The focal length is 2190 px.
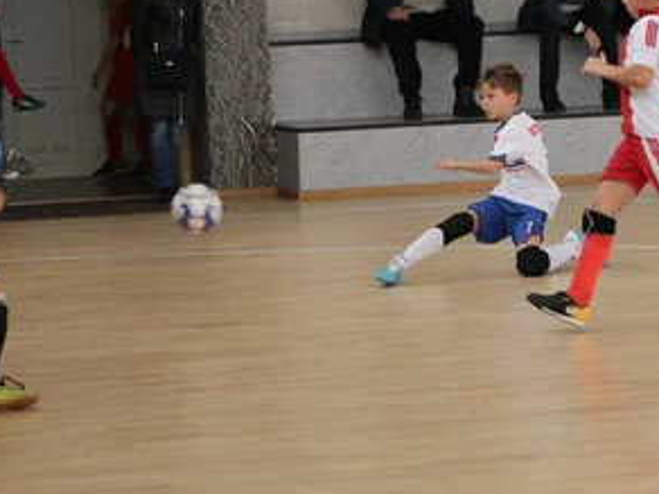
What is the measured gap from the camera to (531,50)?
15610 mm

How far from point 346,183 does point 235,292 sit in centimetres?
496

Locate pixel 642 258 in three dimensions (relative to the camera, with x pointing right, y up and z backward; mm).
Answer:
(1454, -53, -10159)

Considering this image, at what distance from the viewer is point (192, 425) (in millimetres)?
6437

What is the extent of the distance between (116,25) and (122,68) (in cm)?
54

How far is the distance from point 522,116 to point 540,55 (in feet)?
18.4

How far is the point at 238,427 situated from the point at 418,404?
58 cm

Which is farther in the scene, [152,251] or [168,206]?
[168,206]

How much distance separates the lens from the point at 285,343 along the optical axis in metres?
7.99

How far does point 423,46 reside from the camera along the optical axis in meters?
15.5

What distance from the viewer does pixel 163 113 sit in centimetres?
1471

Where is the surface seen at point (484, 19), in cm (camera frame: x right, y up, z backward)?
(112, 165, -1587)

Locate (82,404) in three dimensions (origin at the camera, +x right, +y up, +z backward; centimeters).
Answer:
(-77, -49, -688)

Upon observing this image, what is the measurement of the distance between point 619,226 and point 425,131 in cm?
304

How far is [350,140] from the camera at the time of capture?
14491mm

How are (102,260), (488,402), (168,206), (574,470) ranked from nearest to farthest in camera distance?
(574,470)
(488,402)
(102,260)
(168,206)

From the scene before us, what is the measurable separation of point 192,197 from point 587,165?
371 cm

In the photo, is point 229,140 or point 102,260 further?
point 229,140

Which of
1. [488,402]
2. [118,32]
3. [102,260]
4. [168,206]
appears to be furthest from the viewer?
[118,32]

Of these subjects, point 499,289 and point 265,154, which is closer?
point 499,289

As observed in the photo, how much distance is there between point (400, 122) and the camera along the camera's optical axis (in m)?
14.6

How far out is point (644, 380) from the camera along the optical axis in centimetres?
681

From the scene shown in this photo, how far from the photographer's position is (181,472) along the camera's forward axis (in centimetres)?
574
